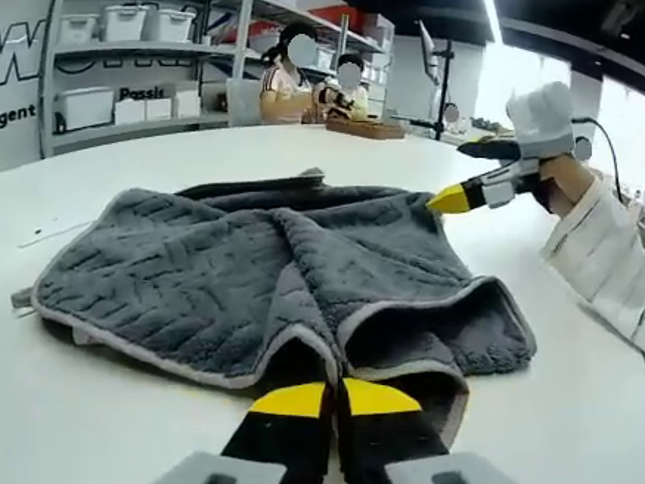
What depth does the camera see pixel (309, 288) at? 0.171 metres
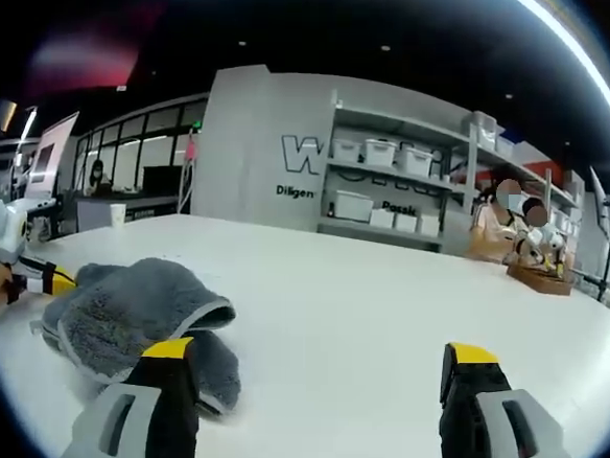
What depth does the camera see pixel (405, 219) at? 2.187 metres
